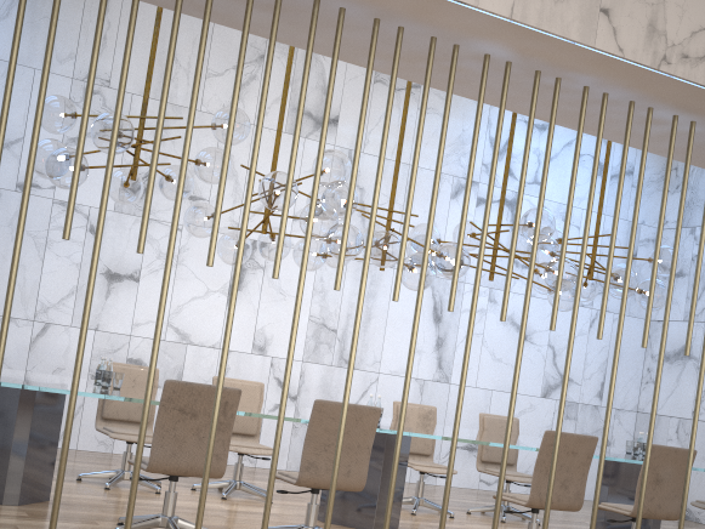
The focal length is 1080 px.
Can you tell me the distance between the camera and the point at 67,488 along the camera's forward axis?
818 centimetres

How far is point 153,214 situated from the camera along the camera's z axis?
451 inches

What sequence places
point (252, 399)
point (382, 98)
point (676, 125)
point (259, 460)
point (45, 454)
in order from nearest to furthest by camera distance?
1. point (676, 125)
2. point (45, 454)
3. point (252, 399)
4. point (259, 460)
5. point (382, 98)

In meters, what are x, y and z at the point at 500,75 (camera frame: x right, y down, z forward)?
(0.62, -0.78, 4.54)

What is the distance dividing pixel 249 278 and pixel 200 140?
158 centimetres

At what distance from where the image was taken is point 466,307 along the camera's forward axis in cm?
1319

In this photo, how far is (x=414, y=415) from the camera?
1034cm

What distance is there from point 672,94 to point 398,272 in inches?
56.5

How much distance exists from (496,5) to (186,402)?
3.52 meters

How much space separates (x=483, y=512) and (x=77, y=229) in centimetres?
504

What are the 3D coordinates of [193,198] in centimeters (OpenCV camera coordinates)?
(-171, -71, 1167)

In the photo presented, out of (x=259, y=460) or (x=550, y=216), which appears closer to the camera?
(x=550, y=216)

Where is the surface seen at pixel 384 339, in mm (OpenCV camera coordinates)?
(373, 883, 12667)

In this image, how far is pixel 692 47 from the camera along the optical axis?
4232 millimetres

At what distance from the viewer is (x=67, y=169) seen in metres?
7.16

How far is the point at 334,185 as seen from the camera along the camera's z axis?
779 centimetres

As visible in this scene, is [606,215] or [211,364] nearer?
[211,364]

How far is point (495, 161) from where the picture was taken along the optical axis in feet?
13.5

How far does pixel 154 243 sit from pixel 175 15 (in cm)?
804

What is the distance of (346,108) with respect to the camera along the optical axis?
1252 cm

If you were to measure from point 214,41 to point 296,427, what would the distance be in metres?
4.35

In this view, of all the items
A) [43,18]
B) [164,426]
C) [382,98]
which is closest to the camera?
[164,426]

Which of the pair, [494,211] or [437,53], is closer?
[437,53]
